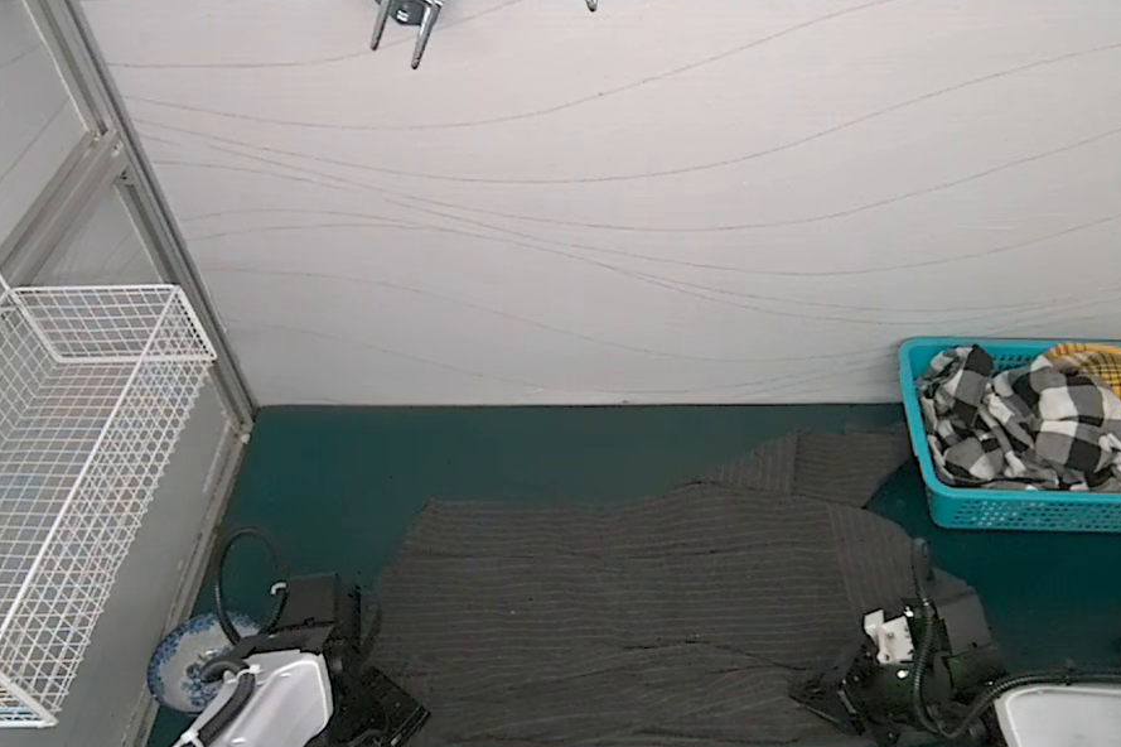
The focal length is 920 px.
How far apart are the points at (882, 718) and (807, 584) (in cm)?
24.4
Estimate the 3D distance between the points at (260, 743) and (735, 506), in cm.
67.5
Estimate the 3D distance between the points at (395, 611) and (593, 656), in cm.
23.8
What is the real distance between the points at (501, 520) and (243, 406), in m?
0.420
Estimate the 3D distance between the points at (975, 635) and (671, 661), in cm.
32.2
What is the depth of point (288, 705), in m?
0.586
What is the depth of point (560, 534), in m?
1.110
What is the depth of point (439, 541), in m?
1.090
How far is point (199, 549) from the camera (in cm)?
116.0
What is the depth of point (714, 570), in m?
1.069
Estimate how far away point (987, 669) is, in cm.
76.6
